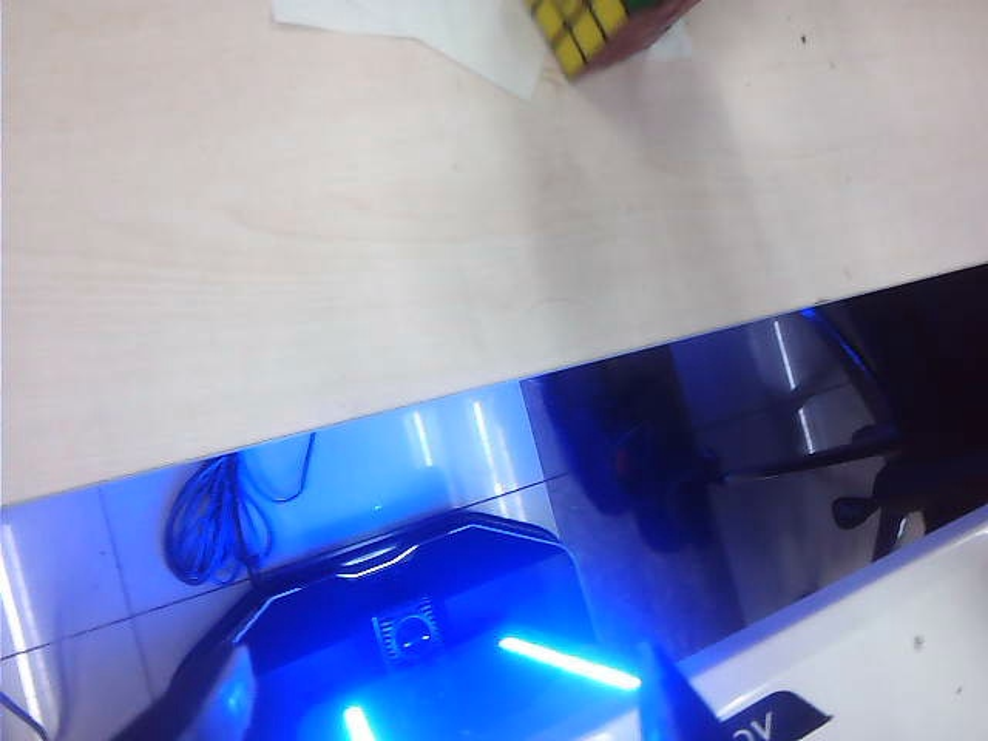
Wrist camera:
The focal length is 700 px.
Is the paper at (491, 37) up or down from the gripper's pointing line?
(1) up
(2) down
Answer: 1
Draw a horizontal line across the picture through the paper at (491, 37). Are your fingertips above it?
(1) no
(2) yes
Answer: 1
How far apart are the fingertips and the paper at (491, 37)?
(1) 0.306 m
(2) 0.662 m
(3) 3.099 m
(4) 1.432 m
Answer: 1
